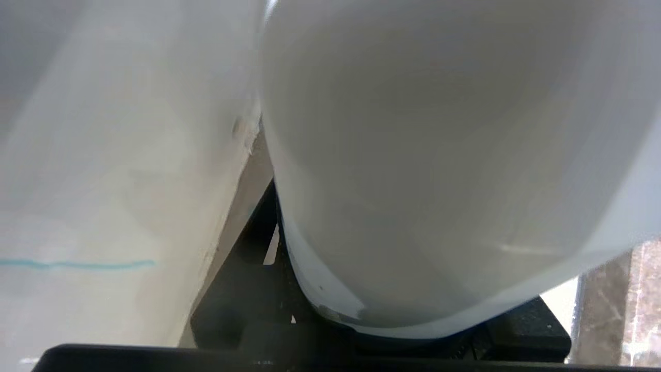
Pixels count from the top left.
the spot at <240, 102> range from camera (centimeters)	26
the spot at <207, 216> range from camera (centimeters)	25
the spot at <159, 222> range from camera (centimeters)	20
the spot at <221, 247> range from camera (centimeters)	29
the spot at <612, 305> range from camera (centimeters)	25
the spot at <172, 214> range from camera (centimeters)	21
